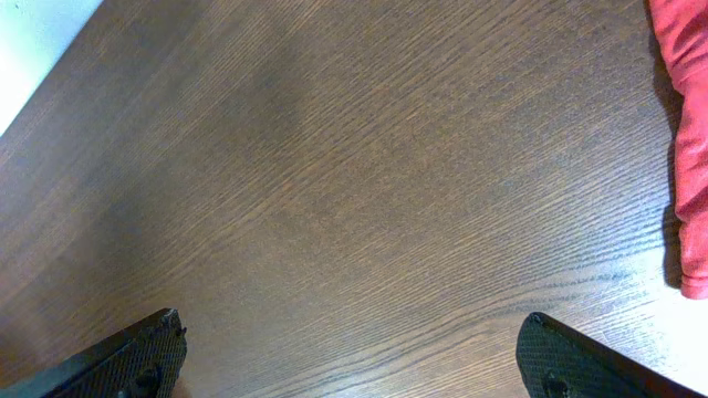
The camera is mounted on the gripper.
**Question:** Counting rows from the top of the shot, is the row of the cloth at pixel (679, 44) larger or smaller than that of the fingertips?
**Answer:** Smaller.

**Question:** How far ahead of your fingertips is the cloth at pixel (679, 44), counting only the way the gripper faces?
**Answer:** 146 mm.

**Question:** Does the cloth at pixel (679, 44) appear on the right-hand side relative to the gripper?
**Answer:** Yes

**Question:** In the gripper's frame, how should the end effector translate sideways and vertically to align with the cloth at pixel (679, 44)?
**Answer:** Right by 183 mm and up by 66 mm.

